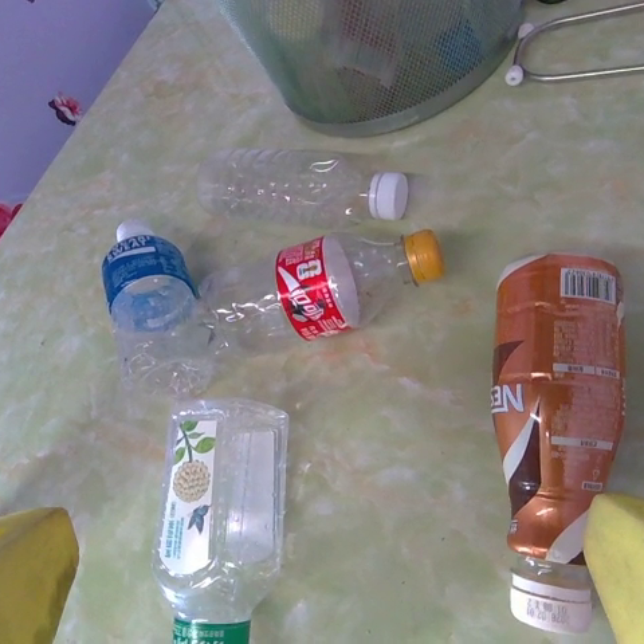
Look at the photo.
If you had to nudge the blue-labelled bottle at (148,289) out of the gripper's reach, which direction, right or left, in the camera frame would you nudge it? Answer in JSON.

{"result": "left"}

If you sort the green-capped bottle at (215,503) and the brown-labelled bottle at (557,389) by x ascending, which is at index 0, the brown-labelled bottle at (557,389) or the green-capped bottle at (215,503)? Answer in JSON.

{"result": "the green-capped bottle"}

If the robot clears objects from left to right in the image, which does it pick first, the brown-labelled bottle at (557,389) or the blue-labelled bottle at (148,289)? Answer in JSON.

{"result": "the blue-labelled bottle"}

Fill the blank with left or right so the sentence is correct for the camera view: 'The gripper is not to the ___ of the green-capped bottle at (215,503).'
Answer in JSON.

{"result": "left"}

If paint floods the photo upward from the bottom, does the brown-labelled bottle at (557,389) stay clear of it longer than the blue-labelled bottle at (148,289)? Answer in JSON.

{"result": "no"}

